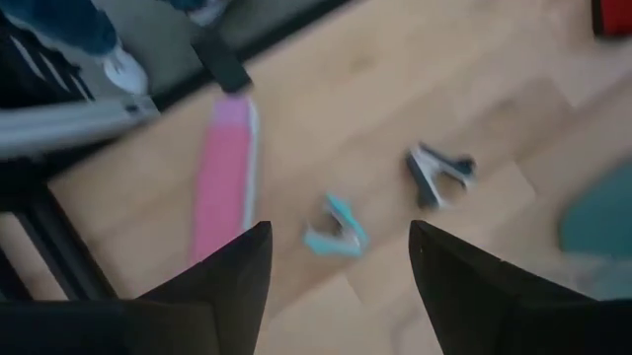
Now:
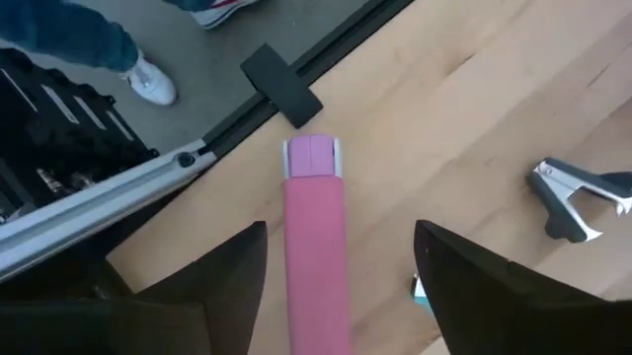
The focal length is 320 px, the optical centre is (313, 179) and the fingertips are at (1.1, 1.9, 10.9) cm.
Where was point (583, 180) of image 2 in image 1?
[443, 165]
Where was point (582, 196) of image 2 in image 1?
[442, 178]
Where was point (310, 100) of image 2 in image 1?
[241, 74]
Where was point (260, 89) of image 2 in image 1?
[204, 64]
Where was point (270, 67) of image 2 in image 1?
[215, 48]
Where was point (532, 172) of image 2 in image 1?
[409, 155]
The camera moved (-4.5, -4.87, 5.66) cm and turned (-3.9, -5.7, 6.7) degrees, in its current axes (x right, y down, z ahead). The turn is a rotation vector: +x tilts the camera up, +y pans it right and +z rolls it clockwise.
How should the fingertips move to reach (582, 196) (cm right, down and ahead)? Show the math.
Same point in image 1: (442, 178)
Lens distortion: small
Without the rotation = (442, 178) rotated by (3.9, 5.7, -6.7) degrees = (479, 138)
Parallax in x = 479 - 582 = -103 px
Pixels from centre = 479 - 313 = 166 px
Depth = (focal length * move right - pixels from centre * move ahead) / parallax = (320 * (-4.5) - 166 * 5.66) / (-103) = (-1440 - 939.56) / (-103) = -2379.56 / (-103) = 23.1 cm
Right of the camera: about 19.7 cm
Down from the camera: about 1.3 cm
Offset = (right, down, depth) - fingertips = (19.7, 1.3, 23.1) - (1.1, 1.9, 10.9) = (18.6, -0.6, 12.2) cm
Between the fingers? no
